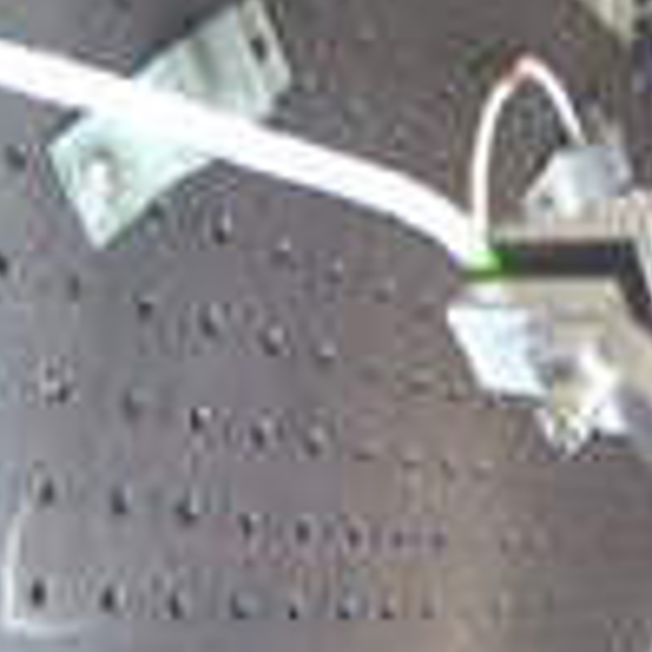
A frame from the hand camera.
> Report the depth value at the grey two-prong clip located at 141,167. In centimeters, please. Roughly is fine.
about 22 centimeters
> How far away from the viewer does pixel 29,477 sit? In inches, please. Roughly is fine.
about 8 inches
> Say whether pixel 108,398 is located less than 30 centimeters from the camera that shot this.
yes
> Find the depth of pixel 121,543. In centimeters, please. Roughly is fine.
about 22 centimeters
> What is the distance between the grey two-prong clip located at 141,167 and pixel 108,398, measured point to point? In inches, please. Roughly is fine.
about 2 inches
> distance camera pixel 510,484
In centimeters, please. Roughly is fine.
about 34 centimeters
